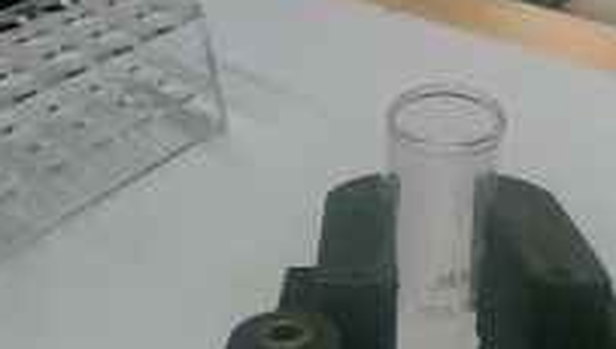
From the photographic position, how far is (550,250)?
0.079 meters

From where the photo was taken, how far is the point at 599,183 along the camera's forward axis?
0.306 m

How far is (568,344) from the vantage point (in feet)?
0.245

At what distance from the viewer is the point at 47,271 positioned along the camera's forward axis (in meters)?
0.300

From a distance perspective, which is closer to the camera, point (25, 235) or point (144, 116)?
point (25, 235)

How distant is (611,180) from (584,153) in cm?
2.4

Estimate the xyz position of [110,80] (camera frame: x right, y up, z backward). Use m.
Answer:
(-0.088, 0.042, -0.318)

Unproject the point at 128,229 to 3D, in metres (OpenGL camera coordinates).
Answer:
(-0.082, -0.026, -0.317)

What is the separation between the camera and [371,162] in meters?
0.339

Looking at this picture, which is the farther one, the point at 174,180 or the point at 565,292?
the point at 174,180

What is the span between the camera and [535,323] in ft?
0.245

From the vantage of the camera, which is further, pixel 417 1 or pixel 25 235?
pixel 417 1

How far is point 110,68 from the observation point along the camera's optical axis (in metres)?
0.316

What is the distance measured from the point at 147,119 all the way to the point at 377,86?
0.135 meters

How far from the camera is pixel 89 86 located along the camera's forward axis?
12.34 inches

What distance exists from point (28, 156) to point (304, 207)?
0.401 feet

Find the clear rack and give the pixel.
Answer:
(10, 116)
